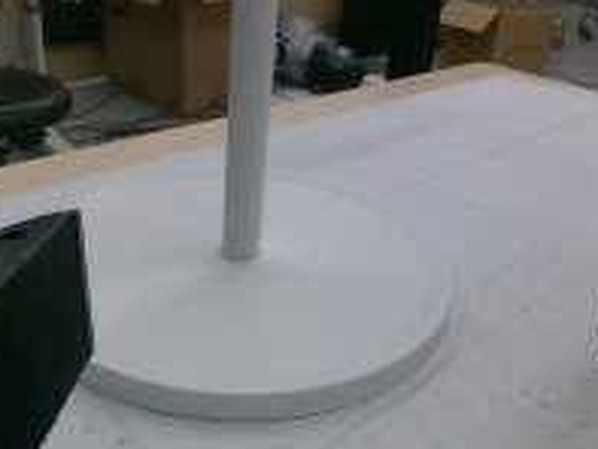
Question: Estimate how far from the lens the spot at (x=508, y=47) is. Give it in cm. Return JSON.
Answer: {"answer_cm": 285.6}

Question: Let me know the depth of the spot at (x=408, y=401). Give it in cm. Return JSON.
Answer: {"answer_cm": 26.0}

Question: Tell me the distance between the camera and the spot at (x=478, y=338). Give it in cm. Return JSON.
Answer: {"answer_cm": 30.0}

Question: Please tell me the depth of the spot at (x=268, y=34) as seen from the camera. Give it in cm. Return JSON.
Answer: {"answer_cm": 27.5}

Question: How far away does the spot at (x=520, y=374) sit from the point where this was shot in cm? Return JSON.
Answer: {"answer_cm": 28.0}

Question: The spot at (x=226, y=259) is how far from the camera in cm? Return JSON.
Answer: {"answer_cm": 32.3}

